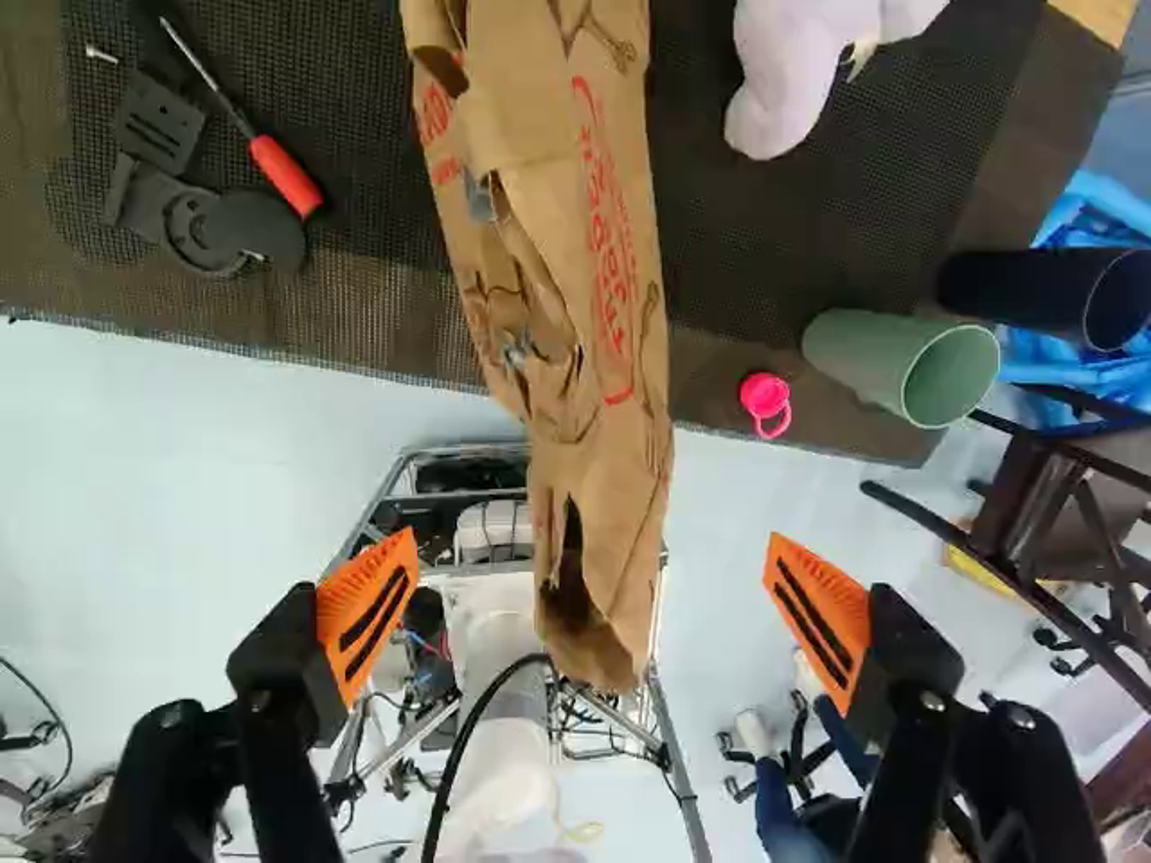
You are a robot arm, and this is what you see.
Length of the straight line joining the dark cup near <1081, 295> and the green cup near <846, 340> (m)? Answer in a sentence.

The dark cup near <1081, 295> and the green cup near <846, 340> sit about 0.185 m from each other.

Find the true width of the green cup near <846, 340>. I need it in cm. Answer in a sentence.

The real width of the green cup near <846, 340> is roughly 8.9 cm.

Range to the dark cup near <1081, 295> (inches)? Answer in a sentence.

Along the camera's viewing axis, the dark cup near <1081, 295> is 14.1 in out.

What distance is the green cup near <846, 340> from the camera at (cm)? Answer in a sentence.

From where the picture was taken, the green cup near <846, 340> is about 43.6 cm away.

